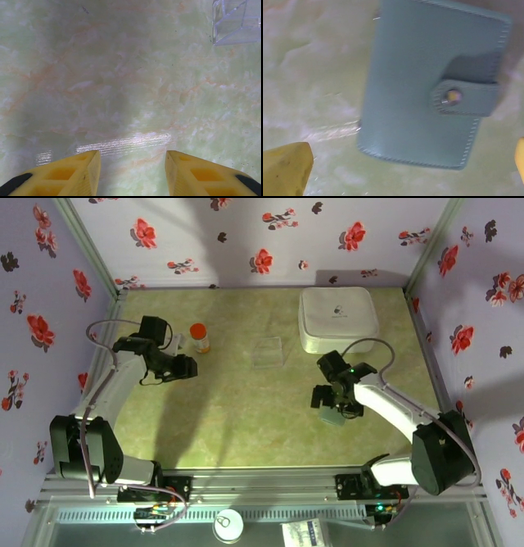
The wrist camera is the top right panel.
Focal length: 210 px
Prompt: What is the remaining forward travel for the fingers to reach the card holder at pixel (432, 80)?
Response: approximately 3.6 cm

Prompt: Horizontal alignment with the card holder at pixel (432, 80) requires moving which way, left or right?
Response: right

